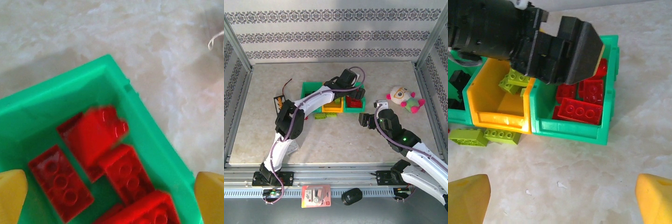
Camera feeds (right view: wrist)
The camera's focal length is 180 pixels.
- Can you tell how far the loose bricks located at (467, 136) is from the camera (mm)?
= 326
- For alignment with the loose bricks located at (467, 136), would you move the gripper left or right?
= left
